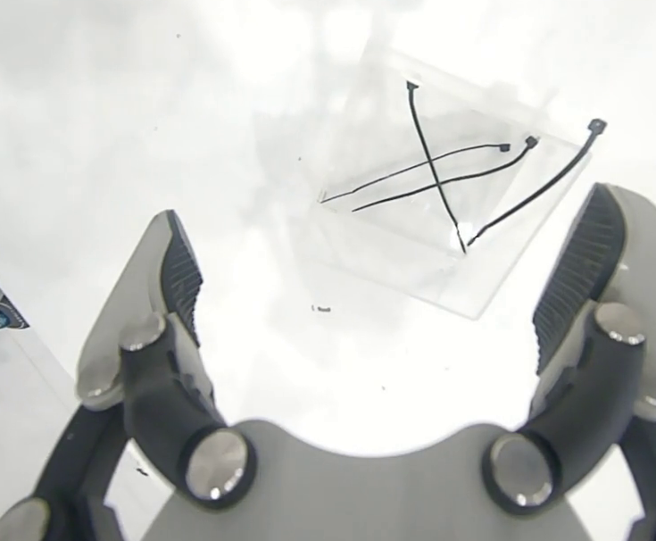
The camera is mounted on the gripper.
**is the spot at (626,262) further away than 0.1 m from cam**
no

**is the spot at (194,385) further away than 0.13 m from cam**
no

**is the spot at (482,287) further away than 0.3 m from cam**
no

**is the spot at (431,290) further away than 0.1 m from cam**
yes

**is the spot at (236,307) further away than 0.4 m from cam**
no

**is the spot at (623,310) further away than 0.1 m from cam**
no

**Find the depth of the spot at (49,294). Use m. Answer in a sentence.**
The spot at (49,294) appears at a camera distance of 0.293 m.

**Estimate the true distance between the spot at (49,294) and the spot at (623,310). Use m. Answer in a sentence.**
The direct distance between the spot at (49,294) and the spot at (623,310) works out to 0.323 m.

